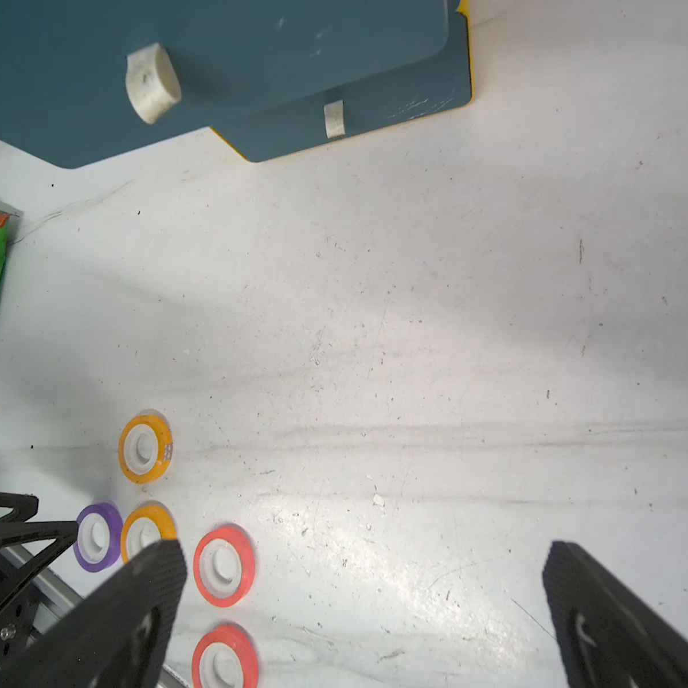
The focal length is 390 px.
**If the image were cropped to keep only x >= width / 2, would the purple roll at (97, 546) be cut out? Answer in JSON.**
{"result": "yes"}

**If the goal is to get the purple roll at (97, 546) nearer the photo's vertical midline, should I tap its right or left side? Answer in JSON.**
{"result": "left"}

